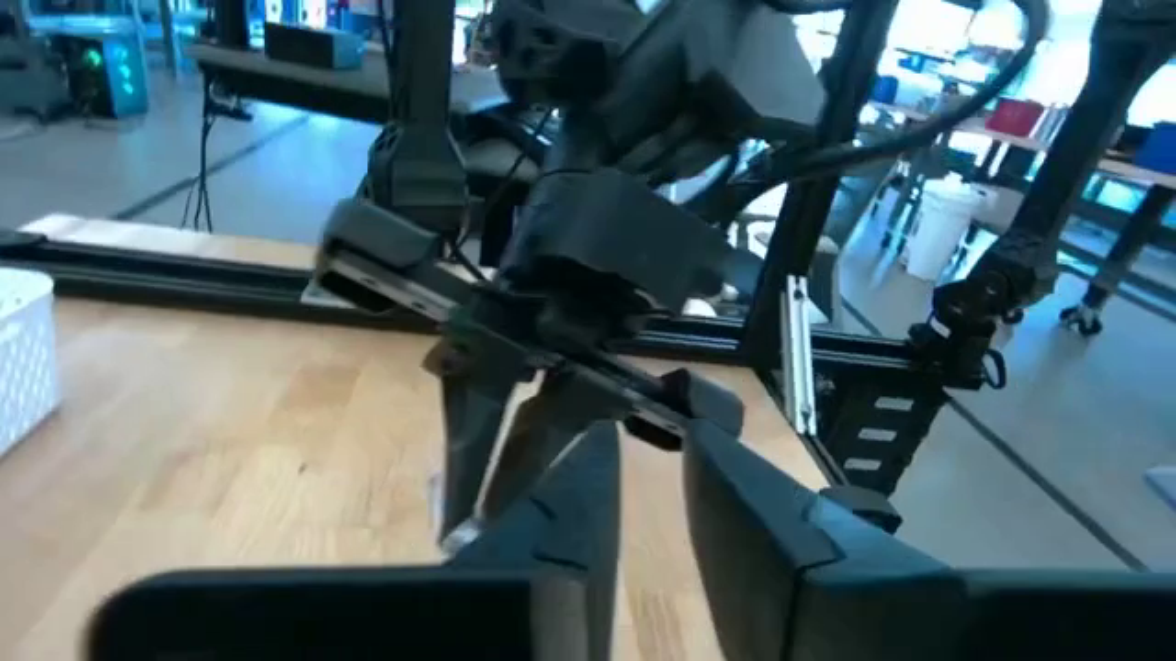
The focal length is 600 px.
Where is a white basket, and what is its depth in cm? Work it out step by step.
Location: (30, 393)
Edge pixels: (30, 272), (30, 430)
Span in the image = 430 - 272 = 158 px
Physical span ≈ 9.6 cm
Distance = focal length × physical span / span in the image = 600 × 9.6 / 158 = 36.5 cm
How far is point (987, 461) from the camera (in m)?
2.251
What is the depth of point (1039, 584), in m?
0.035
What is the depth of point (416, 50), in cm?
45.8
